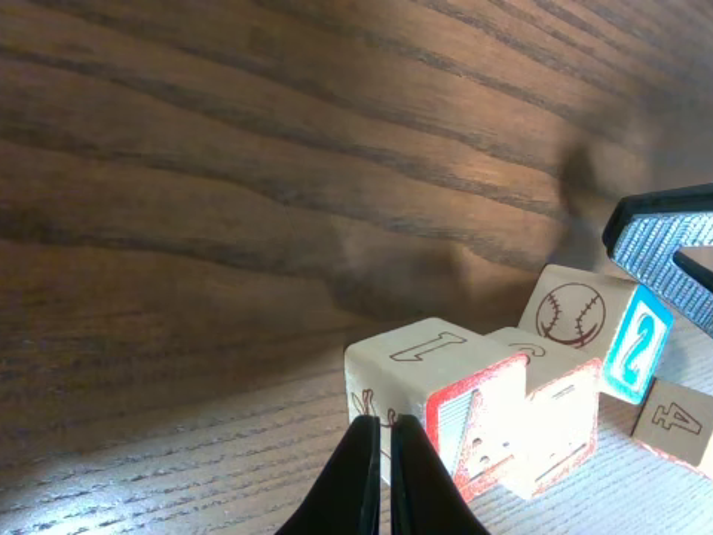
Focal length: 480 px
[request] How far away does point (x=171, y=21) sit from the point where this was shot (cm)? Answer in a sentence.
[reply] Measured from the camera, point (x=171, y=21) is 8.3 centimetres away.
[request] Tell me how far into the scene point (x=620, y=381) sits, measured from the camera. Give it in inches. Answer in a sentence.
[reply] From where the picture was taken, point (x=620, y=381) is about 5.2 inches away.
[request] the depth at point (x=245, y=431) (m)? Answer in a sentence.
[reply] The depth of point (x=245, y=431) is 0.105 metres.
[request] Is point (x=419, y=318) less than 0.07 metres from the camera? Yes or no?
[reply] no
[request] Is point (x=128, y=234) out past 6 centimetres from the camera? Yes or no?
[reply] yes
